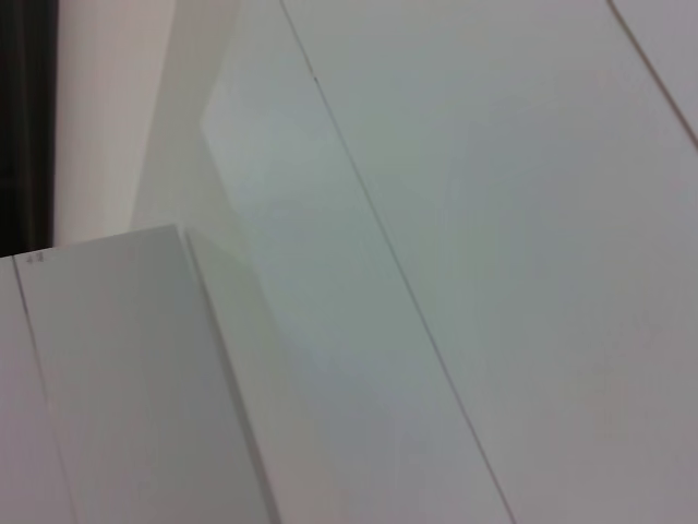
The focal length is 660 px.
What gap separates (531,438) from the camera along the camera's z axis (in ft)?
2.017

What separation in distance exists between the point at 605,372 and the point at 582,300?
6.0 centimetres

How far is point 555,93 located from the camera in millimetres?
523

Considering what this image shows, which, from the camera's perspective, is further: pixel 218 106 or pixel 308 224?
pixel 218 106

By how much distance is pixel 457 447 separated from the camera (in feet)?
2.331

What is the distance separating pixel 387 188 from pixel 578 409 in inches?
12.37

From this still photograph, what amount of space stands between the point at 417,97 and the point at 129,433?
966 mm

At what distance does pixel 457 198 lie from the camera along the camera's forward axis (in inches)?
25.31

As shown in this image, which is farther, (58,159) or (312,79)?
(58,159)

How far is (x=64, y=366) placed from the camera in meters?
1.347

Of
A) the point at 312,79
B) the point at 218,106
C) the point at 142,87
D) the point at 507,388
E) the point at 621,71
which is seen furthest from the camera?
the point at 142,87

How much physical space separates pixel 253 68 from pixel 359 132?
11.95 inches

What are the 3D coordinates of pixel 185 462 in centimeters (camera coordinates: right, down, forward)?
(-33.6, 39.0, 131.1)

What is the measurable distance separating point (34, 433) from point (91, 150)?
3.818 ft

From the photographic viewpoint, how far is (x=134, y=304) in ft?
4.676

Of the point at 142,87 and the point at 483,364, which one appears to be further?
the point at 142,87

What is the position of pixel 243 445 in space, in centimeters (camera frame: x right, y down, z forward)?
(-22.7, 36.6, 133.7)

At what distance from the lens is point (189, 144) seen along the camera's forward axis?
1317 mm

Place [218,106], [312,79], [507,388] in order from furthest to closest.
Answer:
[218,106], [312,79], [507,388]

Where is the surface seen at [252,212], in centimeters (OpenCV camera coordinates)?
(-17.1, -8.6, 108.8)

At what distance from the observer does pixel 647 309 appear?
1.610 feet

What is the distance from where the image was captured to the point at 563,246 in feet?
1.787

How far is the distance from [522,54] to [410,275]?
27.3 centimetres
